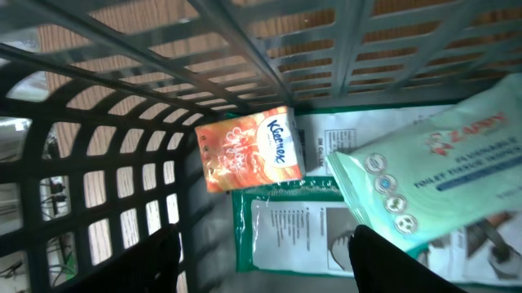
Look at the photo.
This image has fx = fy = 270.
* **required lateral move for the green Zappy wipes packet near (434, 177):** Right
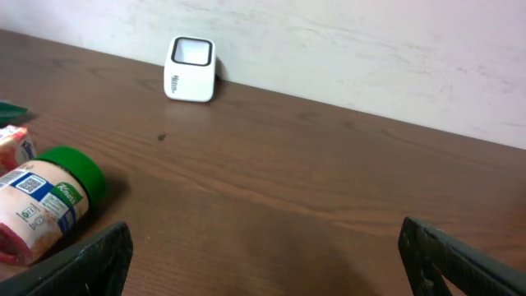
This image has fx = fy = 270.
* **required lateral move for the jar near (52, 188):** Left
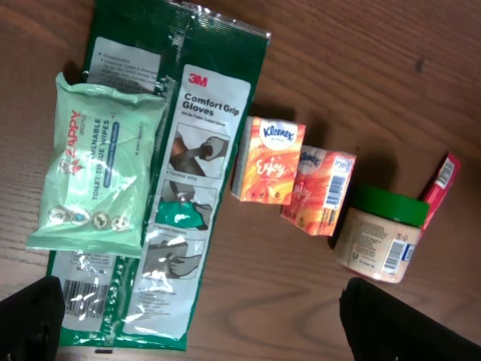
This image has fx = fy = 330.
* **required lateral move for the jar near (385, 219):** Right
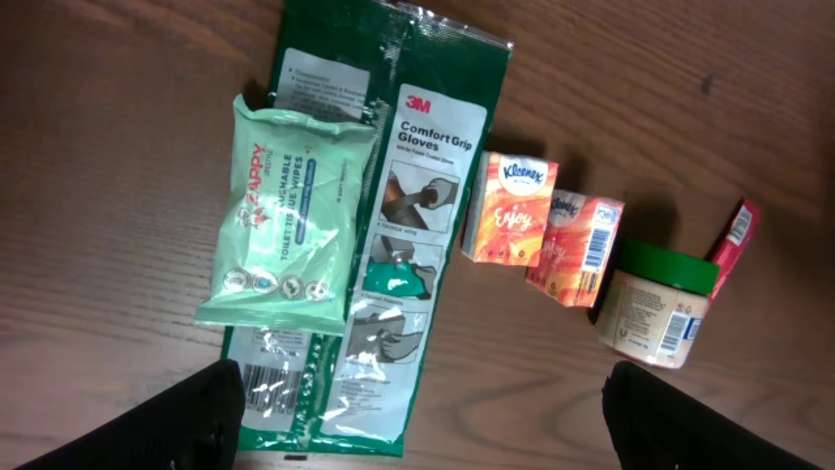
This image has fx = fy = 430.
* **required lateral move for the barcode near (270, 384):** Left
